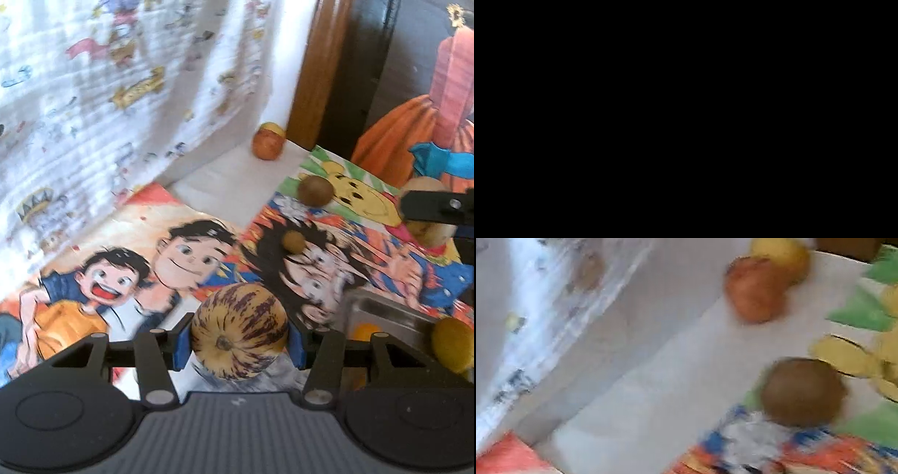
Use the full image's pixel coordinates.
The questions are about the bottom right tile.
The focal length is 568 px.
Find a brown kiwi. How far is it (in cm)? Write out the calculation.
Position in the image: (802, 392)
Endpoints: (800, 428), (804, 358)
Size in pixels = √((804 − 800)² + (428 − 358)²) = 70 px
Physical size ≈ 4.9 cm
Distance = focal length × physical size ÷ size in pixels = 568 × 4.9 ÷ 70 = 39.8 cm
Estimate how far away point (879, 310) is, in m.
0.456
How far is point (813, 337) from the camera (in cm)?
46.9
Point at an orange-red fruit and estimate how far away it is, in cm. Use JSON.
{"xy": [756, 291], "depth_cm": 49.7}
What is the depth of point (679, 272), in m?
0.547
